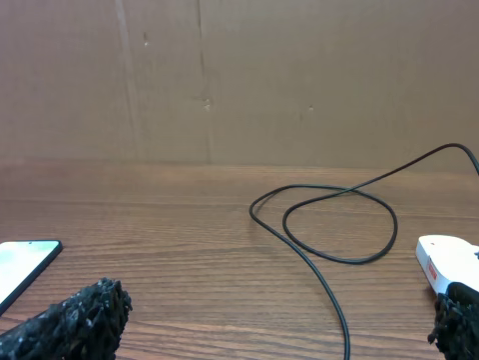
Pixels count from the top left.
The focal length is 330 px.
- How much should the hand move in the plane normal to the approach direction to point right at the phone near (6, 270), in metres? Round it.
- Left 0.31 m and down 0.17 m
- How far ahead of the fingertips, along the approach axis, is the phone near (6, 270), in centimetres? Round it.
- Approx. 20 cm
